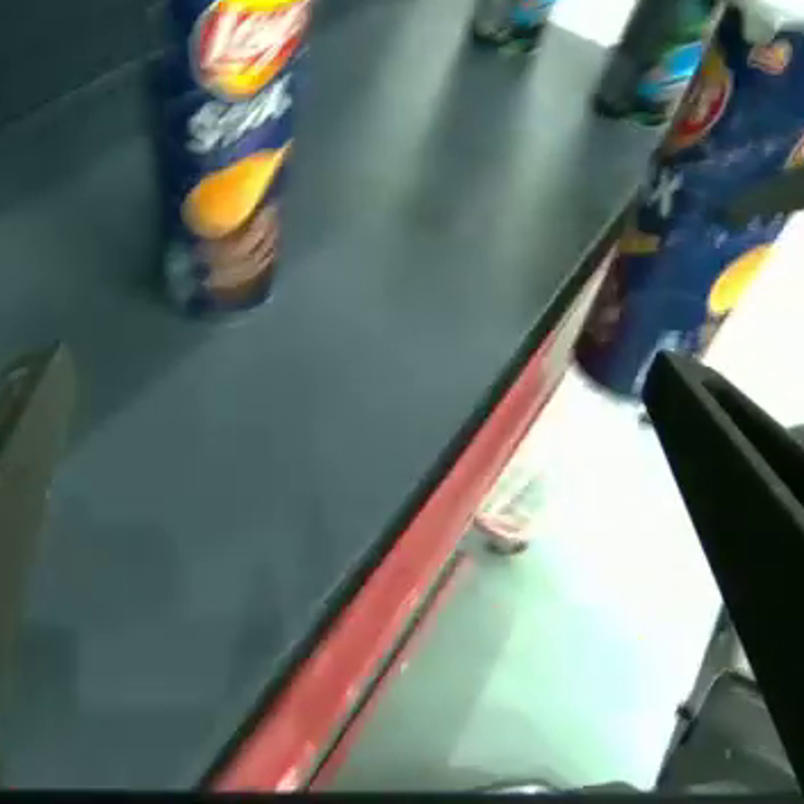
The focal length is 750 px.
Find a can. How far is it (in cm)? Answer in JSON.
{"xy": [226, 78], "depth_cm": 29.6}
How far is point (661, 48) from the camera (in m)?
0.539
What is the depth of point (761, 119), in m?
0.327
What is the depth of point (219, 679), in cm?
29.4
